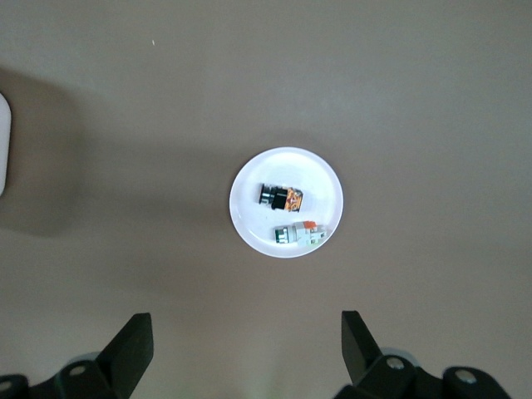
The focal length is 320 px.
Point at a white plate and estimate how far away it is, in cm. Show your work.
Location: (285, 166)
Edges: (229, 202), (342, 202)
Size in pixels = 342 - 229 = 113 px
Real size ≈ 18.6 cm
Distance = focal length × real size / size in pixels = 320 × 18.6 / 113 = 52.7 cm
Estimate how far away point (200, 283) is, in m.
0.574
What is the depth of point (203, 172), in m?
0.528
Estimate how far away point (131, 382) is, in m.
0.127
